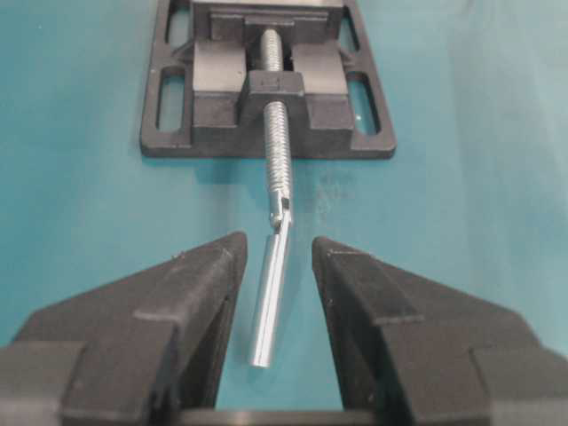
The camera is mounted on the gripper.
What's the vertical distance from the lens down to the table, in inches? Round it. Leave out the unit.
10
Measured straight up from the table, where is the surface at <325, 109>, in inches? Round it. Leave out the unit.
1
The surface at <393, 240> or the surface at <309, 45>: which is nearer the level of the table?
surface at <393, 240>
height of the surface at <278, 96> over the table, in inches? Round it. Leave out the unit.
2
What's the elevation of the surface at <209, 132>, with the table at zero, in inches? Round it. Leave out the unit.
1
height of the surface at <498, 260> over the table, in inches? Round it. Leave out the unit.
0
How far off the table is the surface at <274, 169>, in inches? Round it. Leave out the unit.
2
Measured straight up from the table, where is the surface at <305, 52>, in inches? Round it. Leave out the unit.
1
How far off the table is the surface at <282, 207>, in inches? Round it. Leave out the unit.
2
